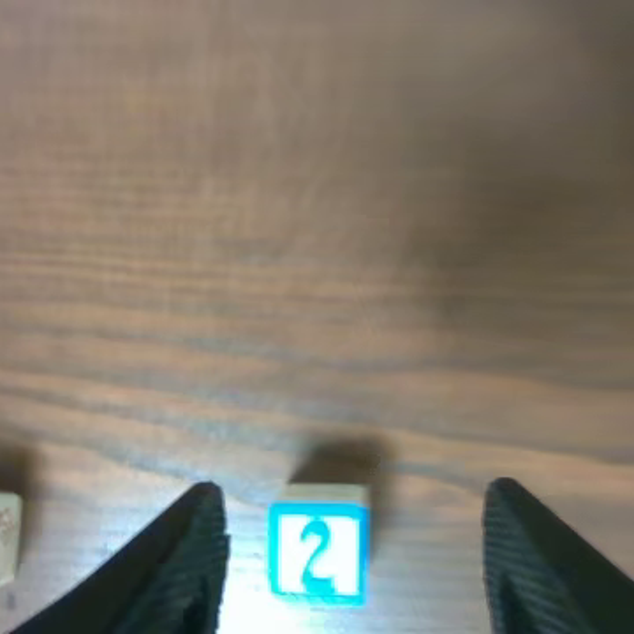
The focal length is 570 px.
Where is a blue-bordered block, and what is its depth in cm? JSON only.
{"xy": [319, 516], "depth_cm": 17.3}
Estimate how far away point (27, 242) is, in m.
0.222
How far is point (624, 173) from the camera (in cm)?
21.2
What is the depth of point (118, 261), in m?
0.219
